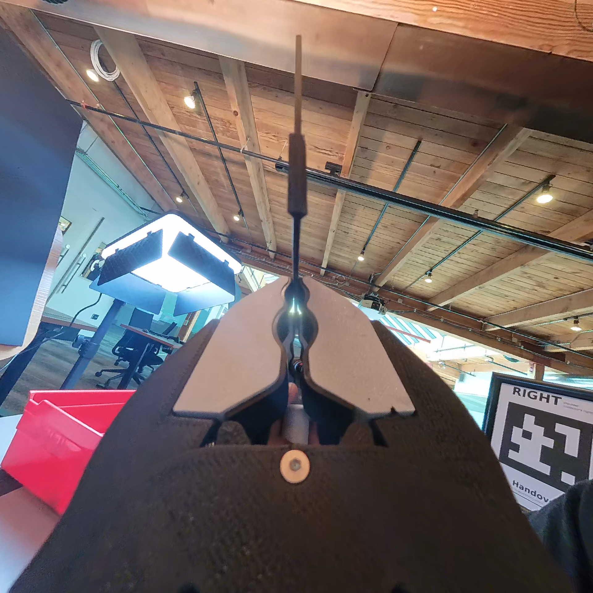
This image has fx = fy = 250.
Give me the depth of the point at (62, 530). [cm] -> 4.4cm
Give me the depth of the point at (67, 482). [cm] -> 31.8cm
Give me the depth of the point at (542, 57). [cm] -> 125.4cm
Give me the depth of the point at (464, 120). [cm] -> 214.5cm
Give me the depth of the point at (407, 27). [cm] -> 134.5cm
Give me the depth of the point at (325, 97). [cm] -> 238.8cm
